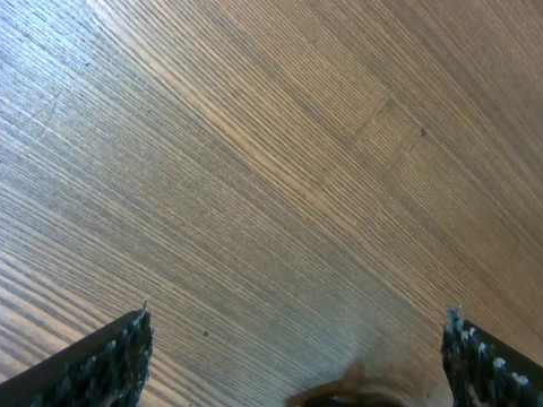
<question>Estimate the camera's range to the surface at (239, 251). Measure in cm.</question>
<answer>23.1 centimeters or so.</answer>
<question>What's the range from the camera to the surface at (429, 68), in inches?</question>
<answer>Depth: 10.1 inches.</answer>
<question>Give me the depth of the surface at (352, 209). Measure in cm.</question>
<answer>Looks like 24.8 centimeters.</answer>
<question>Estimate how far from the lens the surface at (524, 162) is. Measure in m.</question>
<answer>The surface at (524, 162) sits about 0.284 meters away.</answer>
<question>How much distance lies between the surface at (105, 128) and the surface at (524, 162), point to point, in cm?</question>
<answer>Around 30.8 centimeters, point to point.</answer>
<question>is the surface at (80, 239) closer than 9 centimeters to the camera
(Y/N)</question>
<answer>N</answer>
